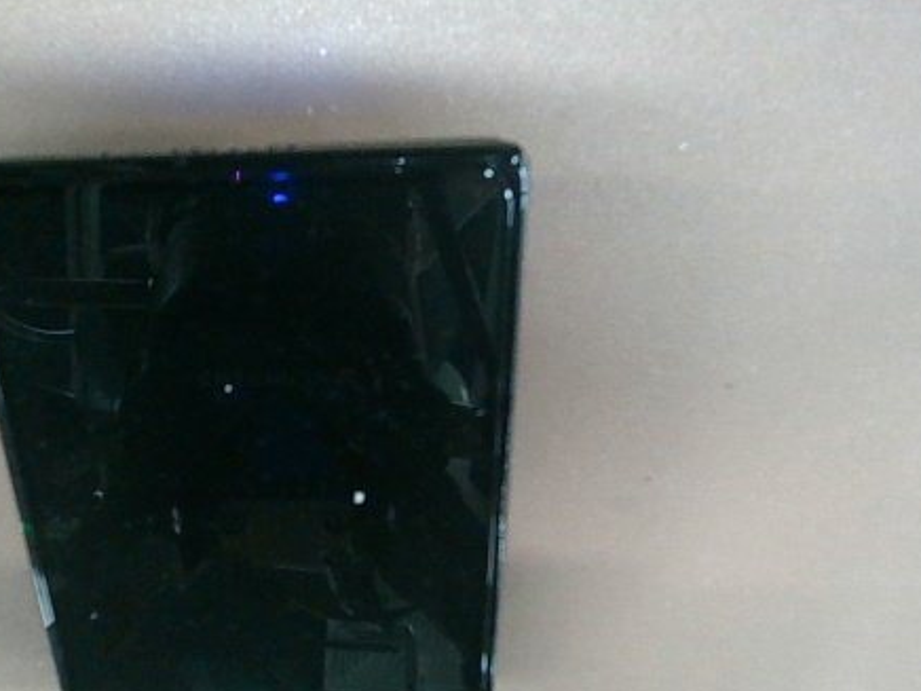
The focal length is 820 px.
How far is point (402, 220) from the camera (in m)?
0.098
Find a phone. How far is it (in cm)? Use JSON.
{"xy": [252, 478], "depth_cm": 11.2}
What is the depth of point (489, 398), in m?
0.108
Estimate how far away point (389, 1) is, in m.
0.129
